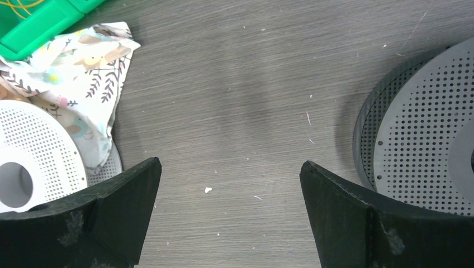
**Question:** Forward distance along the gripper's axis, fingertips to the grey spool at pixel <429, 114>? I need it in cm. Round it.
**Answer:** 5 cm from the fingertips.

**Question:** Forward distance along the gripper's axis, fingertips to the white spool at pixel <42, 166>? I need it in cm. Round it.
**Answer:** 7 cm from the fingertips.

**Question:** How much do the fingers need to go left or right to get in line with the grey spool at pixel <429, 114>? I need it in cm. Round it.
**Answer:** Should be 16 cm to the right.

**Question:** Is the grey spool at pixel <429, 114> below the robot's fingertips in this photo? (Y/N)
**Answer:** N.

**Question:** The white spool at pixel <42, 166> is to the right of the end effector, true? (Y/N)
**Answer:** N.

